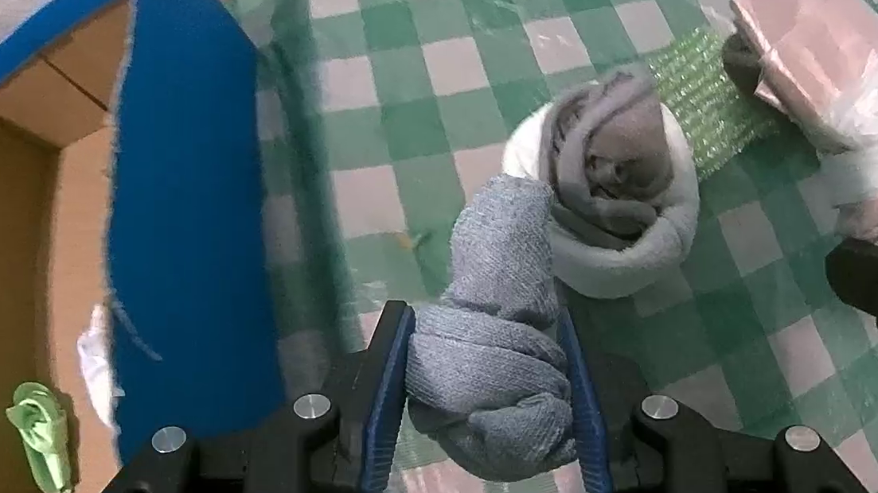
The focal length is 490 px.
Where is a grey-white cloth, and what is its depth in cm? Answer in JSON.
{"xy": [486, 382], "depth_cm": 9.3}
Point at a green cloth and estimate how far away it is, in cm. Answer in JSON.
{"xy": [403, 69], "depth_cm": 25.6}
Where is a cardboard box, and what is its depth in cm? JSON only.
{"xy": [93, 170], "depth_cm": 26.1}
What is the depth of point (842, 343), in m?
0.19
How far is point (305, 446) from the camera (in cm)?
6.7
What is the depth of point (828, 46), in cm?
10.0
